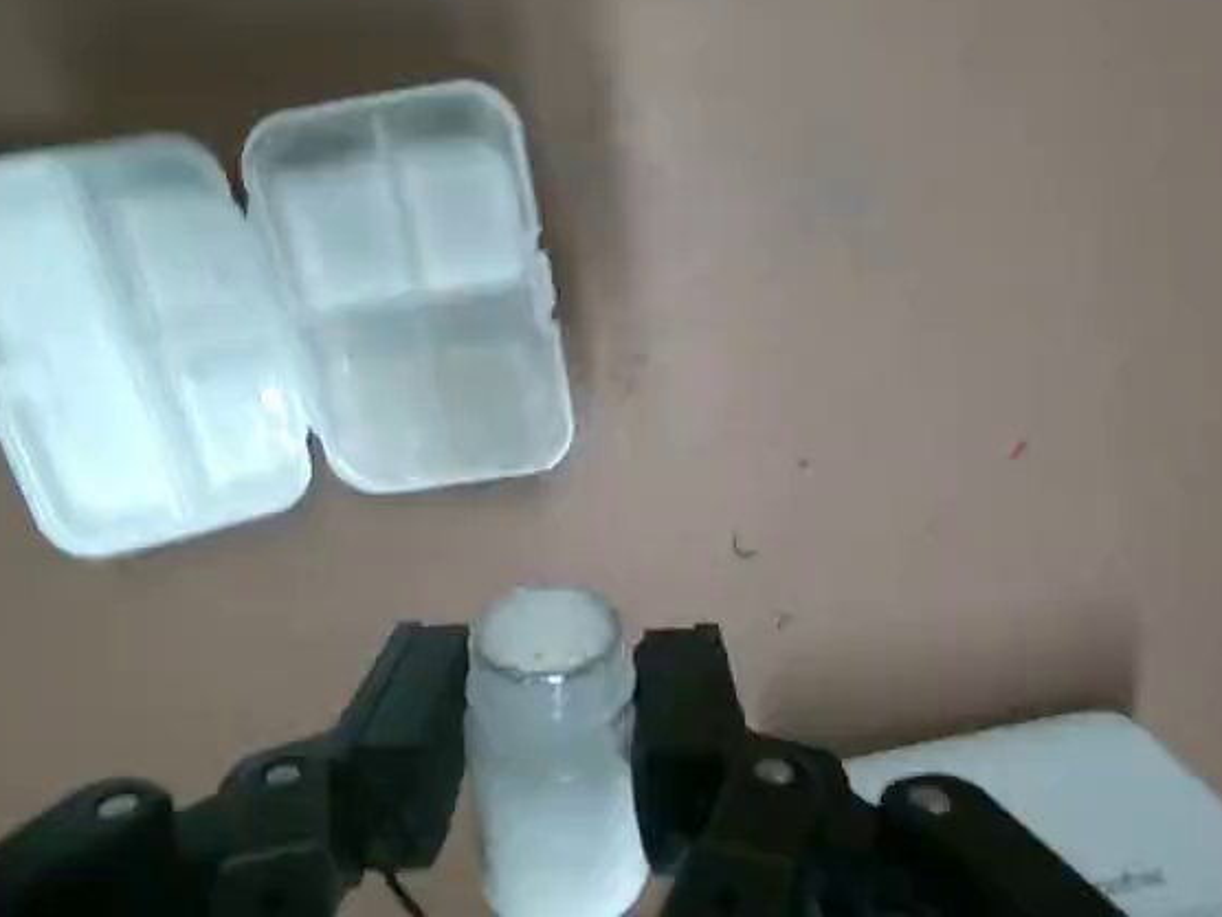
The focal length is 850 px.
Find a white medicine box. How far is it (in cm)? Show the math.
Location: (157, 344)
Endpoints: (194, 141), (256, 514)
Apparent size = √((256 − 194)² + (514 − 141)²) = 378 px
Physical size ≈ 10.6 cm
Depth = focal length × physical size / apparent size = 850 × 10.6 / 378 = 23.8 cm
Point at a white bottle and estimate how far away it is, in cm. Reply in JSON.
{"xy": [552, 669], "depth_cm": 11.9}
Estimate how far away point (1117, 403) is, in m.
0.29
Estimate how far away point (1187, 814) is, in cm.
28.2
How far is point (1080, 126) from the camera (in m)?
0.26
